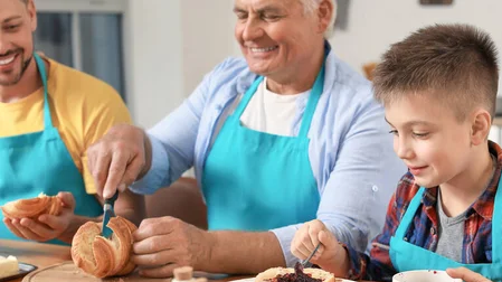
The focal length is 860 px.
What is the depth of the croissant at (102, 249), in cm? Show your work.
Edge pixels: (71, 247), (133, 247)
Actual size ~ 11.4 cm
Size in pixels = 133 - 71 = 62 px
Depth = focal length * actual size / size in pixels = 860 * 11.4 / 62 = 158.1 cm
